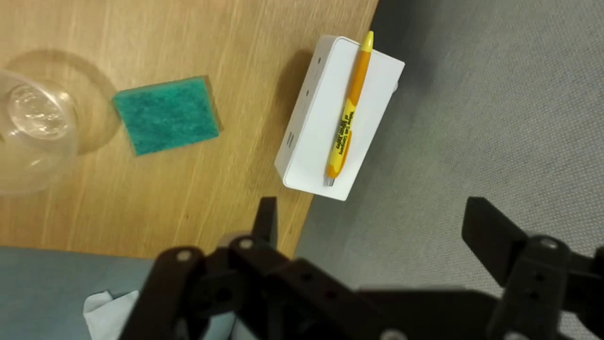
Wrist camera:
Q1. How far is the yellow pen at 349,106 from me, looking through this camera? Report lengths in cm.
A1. The yellow pen at 349,106 sits about 29.2 cm away.

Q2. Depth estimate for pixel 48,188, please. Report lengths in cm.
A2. Maybe 33.9 cm.

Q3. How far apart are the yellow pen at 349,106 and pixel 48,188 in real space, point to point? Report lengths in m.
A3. 0.301 m

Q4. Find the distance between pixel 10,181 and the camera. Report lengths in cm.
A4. Somewhere near 31.2 cm.

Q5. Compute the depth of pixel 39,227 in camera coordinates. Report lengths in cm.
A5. Estimated at 35.1 cm.

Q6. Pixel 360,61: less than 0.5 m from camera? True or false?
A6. True.

